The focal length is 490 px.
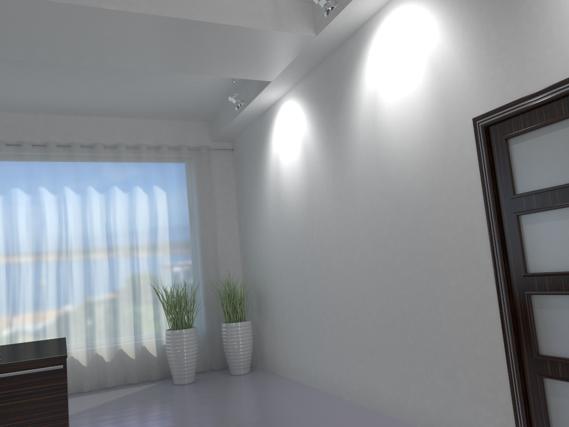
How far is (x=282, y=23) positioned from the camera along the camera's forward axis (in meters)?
4.11

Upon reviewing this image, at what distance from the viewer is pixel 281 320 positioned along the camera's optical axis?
585 cm

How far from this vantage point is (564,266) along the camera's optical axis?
258 cm

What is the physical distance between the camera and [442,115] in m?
3.31

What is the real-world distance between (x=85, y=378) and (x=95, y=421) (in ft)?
4.89

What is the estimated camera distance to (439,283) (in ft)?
11.1

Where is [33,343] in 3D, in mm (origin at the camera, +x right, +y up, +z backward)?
(-1946, -1004, -3814)

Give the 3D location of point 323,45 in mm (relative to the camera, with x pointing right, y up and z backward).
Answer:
(352, 1505, -4426)

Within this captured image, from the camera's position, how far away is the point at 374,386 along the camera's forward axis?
13.6ft

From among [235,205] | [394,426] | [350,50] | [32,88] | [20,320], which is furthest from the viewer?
[235,205]

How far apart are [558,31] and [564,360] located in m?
1.71

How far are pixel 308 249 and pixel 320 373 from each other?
126cm

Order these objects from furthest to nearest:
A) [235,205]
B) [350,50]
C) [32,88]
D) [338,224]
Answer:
[235,205] → [32,88] → [338,224] → [350,50]

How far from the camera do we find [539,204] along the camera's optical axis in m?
2.69

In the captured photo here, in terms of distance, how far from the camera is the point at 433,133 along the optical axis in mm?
3394

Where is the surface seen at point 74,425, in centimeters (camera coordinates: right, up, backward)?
(-195, -196, -457)

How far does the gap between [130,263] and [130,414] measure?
7.04 feet

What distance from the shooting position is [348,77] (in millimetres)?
4348

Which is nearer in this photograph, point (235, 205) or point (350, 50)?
point (350, 50)

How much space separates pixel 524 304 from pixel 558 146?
0.90m

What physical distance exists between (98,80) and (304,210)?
270 centimetres

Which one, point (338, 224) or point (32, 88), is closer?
point (338, 224)

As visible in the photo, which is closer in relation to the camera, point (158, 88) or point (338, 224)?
point (338, 224)
